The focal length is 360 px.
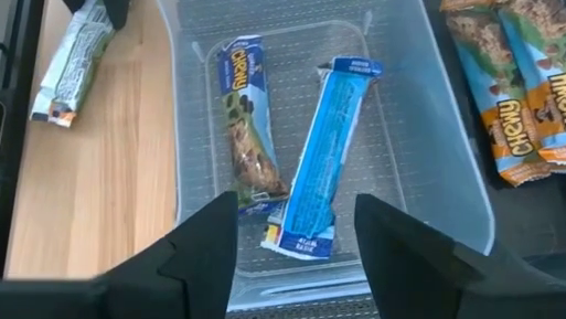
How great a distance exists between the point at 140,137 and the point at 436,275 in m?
0.225

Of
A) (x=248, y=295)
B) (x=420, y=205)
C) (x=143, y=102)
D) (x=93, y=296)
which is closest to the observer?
(x=93, y=296)

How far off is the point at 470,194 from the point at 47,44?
0.315 metres

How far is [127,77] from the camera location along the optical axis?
0.862 feet

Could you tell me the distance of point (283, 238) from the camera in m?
0.203

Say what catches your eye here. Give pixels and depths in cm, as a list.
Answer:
- blue-and-white bar (324, 159): 20.6 cm

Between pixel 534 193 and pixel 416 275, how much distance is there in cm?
19.2

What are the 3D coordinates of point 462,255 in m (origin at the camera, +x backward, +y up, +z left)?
(-0.070, -0.018, -0.034)

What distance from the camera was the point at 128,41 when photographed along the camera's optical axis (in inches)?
10.74

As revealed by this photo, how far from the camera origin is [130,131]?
24.9 centimetres

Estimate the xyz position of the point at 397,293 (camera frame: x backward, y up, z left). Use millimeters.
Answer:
(-81, -30, -26)

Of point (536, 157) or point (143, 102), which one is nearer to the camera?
point (536, 157)

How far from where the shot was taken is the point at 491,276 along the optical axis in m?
0.063

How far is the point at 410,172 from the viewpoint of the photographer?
0.732 ft

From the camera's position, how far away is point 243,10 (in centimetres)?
27.4

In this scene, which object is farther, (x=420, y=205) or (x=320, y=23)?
(x=320, y=23)

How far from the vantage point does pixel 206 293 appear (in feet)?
0.224

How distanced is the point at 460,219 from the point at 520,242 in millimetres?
65
